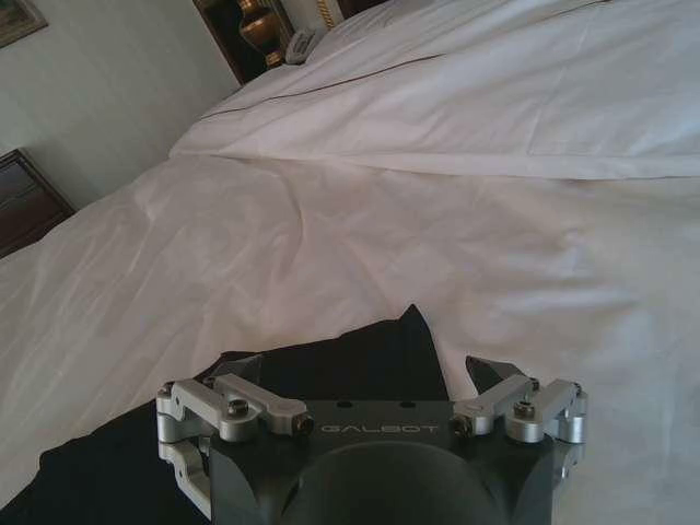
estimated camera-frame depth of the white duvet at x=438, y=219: 43.0 cm
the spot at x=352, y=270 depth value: 41.0 cm
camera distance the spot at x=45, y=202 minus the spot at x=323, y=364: 217.9 cm
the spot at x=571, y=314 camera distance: 28.2 cm
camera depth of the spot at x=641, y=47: 35.5 cm
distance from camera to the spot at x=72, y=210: 261.0 cm
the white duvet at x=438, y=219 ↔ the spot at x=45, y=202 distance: 282.4 cm
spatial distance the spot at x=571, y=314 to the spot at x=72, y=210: 297.9 cm
